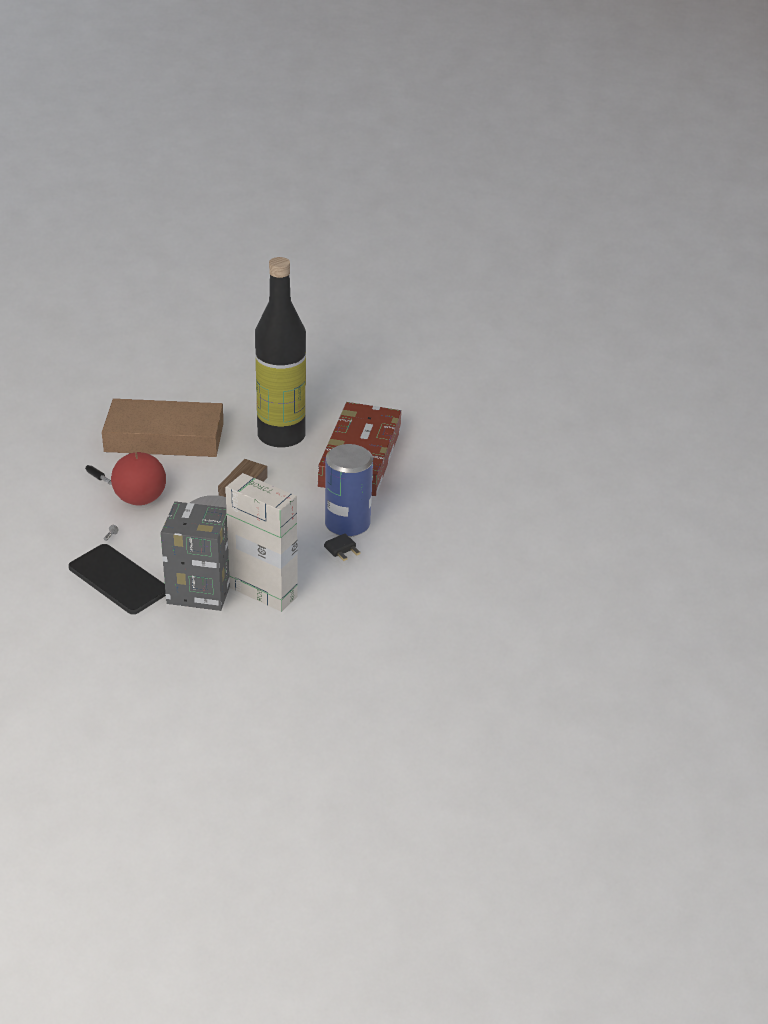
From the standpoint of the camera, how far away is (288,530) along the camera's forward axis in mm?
1685

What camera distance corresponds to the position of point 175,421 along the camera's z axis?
2025 mm

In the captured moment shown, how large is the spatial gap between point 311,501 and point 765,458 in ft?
2.380

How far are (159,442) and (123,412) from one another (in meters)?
0.085

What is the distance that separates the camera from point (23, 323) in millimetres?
2310

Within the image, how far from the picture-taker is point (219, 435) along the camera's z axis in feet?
6.711

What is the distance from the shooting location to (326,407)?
2140 millimetres

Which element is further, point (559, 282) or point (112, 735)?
point (559, 282)

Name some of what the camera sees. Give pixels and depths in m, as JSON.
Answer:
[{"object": "bottle", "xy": [280, 364], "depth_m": 1.954}, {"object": "can", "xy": [348, 490], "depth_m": 1.826}]

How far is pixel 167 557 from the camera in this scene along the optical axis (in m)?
1.705

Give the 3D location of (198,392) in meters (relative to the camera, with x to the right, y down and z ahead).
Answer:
(-0.305, -0.196, 2.160)

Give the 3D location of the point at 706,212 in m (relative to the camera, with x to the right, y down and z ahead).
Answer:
(0.680, -0.632, 2.772)

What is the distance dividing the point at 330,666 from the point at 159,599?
0.851 ft

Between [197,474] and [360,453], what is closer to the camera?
[360,453]

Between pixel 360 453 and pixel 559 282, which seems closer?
pixel 360 453

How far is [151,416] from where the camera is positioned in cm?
203.3

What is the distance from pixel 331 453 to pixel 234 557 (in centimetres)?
20.9

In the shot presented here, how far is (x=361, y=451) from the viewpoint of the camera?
184.0cm
